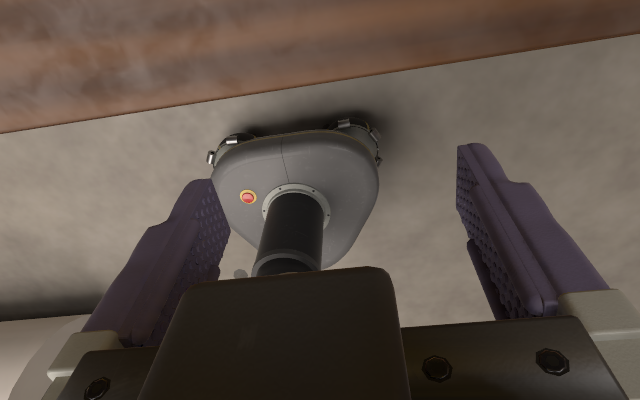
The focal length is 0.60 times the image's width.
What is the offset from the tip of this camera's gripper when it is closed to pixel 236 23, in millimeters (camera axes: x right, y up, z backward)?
(-64, 119, -114)

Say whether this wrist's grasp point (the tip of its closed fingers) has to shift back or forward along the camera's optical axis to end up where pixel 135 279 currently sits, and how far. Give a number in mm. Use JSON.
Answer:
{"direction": "back", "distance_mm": 48}

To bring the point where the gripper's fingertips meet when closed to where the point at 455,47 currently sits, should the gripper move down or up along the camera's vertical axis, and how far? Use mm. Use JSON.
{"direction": "up", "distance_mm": 104}

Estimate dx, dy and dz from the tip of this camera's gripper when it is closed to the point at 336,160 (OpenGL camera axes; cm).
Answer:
(3.7, 10.0, -86.8)

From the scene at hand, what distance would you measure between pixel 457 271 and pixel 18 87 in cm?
155.8

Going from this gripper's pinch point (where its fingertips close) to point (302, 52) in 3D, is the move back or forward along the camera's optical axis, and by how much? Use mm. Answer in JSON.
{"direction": "forward", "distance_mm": 124}

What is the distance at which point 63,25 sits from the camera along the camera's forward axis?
0.278 m

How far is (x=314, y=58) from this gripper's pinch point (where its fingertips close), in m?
0.160

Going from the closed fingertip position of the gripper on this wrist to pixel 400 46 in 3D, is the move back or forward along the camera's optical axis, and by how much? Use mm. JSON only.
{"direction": "forward", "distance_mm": 119}

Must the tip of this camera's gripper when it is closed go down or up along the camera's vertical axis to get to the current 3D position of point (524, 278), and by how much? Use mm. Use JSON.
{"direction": "down", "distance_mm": 21}

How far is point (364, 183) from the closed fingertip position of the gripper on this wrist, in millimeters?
913

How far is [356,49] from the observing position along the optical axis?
279 mm

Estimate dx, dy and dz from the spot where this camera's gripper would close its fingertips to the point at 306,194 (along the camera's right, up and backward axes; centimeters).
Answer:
(-4.3, 1.2, -90.9)

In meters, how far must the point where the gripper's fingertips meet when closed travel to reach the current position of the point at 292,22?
0.166

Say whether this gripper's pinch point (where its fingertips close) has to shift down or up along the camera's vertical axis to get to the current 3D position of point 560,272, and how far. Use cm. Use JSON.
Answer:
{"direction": "down", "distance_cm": 2.0}

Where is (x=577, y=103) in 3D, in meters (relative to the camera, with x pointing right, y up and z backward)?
(0.773, 0.290, -1.176)

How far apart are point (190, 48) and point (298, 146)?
73.3 centimetres

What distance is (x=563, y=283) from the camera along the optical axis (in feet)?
0.278

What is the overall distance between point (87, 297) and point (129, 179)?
0.742 metres

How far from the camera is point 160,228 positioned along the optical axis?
0.130m
